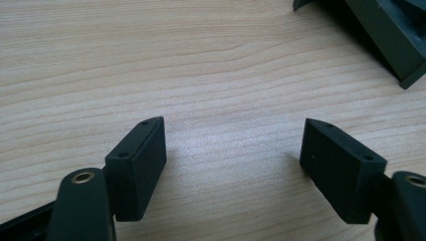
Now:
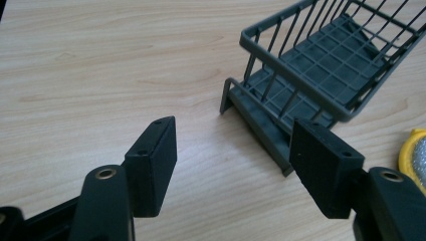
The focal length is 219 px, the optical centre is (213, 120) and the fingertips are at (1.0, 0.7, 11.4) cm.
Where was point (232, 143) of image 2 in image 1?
[313, 42]
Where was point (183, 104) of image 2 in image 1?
[239, 0]
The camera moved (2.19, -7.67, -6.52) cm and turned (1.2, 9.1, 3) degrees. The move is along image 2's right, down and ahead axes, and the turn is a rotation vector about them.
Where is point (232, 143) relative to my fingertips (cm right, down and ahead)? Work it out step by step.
Match in image 1: (313, 42)
Lens distortion: small
With the camera's turn undone = (313, 42) rotated by (-1.2, -9.1, -3) degrees = (269, 47)
Parallax in y = 47 − 143 = -96 px
Pixels from centre = 47 − 120 = -73 px
Depth = (focal length × move down − pixels from centre × move ahead) ÷ parallax = (219 × (-7.67) − (-73) × (-6.52)) ÷ (-96) = (-1679.73 − 475.96) ÷ (-96) = -2155.69 ÷ (-96) = 22.5 cm
Right of the camera = (x − centre x) × depth ÷ focal length = (232 − 213) × 22.5 ÷ 219 = 2.0 cm
Down from the camera = (y − centre y) × depth ÷ focal length = (143 − 120) × 22.5 ÷ 219 = 2.4 cm
Offset = (right, down, depth) − fingertips = (2.0, 2.4, 22.5) − (1.0, 0.7, 11.4) = (1.0, 1.7, 11.1) cm
Would closing now pinch that exact spot? no
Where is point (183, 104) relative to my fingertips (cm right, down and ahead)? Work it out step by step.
Match in image 1: (239, 0)
Lens distortion: small
With the camera's turn undone = (239, 0) rotated by (-1.2, -9.1, -3) degrees = (198, 6)
Parallax in y = 6 − 104 = -98 px
Pixels from centre = 6 − 120 = -114 px
Depth = (focal length × move down − pixels from centre × move ahead) ÷ parallax = (219 × (-7.67) − (-114) × (-6.52)) ÷ (-98) = (-1679.73 − 743.28) ÷ (-98) = -2423.01 ÷ (-98) = 24.7 cm
Right of the camera = (x − centre x) × depth ÷ focal length = (183 − 213) × 24.7 ÷ 219 = -3.4 cm
Down from the camera = (y − centre y) × depth ÷ focal length = (104 − 120) × 24.7 ÷ 219 = -1.8 cm
Offset = (right, down, depth) − fingertips = (-3.4, -1.8, 24.7) − (1.0, 0.7, 11.4) = (-4.4, -2.5, 13.3) cm
Would closing now pinch that exact spot? no
